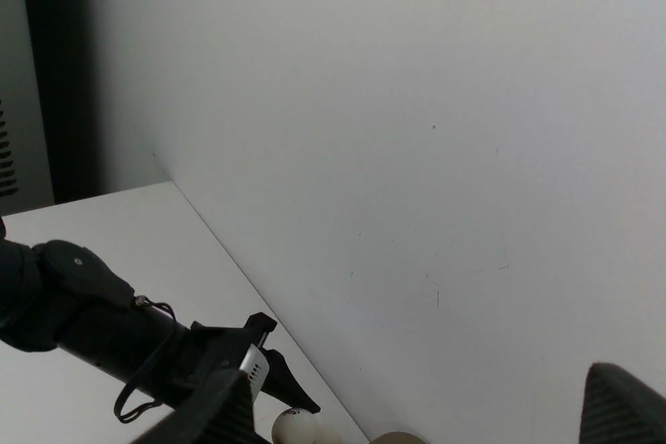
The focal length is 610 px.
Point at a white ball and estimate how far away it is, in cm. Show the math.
Position in the image: (295, 424)
Opposite edges: (276, 419), (316, 441)
Span in the image = sqrt((316 - 276)**2 + (441 - 419)**2) = 46 px
True span ~ 4.1 cm
Depth = focal length * true span / span in the image = 610 * 4.1 / 46 = 54.4 cm
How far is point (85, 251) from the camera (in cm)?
45.2
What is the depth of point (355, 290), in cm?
61.4
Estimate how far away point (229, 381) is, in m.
0.108
